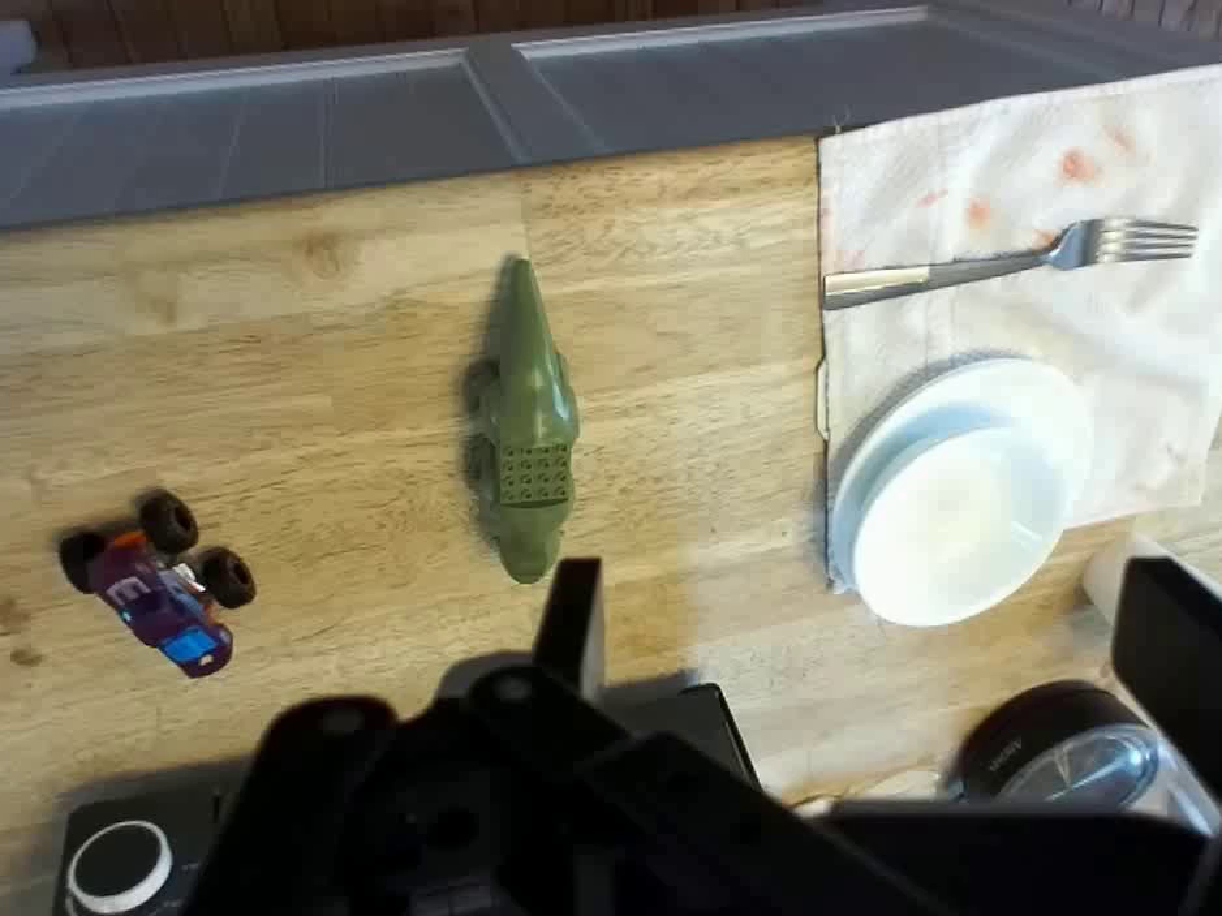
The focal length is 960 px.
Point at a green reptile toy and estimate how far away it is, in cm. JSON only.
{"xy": [536, 430], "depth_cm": 41.8}
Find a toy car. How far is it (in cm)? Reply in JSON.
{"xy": [155, 592], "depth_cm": 43.3}
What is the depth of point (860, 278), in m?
0.484
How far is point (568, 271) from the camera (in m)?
0.442
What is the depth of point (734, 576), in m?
0.576
